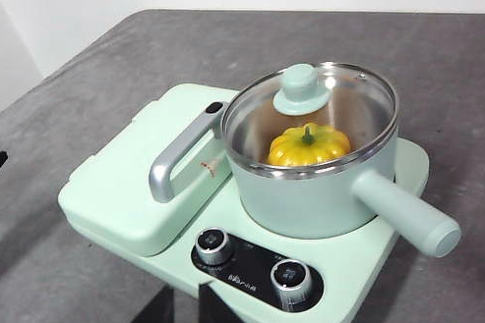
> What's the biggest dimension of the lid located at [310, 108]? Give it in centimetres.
Around 15.1 cm
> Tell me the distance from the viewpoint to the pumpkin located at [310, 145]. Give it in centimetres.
Around 43.1 cm
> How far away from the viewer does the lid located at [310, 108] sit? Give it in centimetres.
Around 38.2 cm
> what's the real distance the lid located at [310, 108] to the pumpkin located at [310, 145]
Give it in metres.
Around 0.058 m
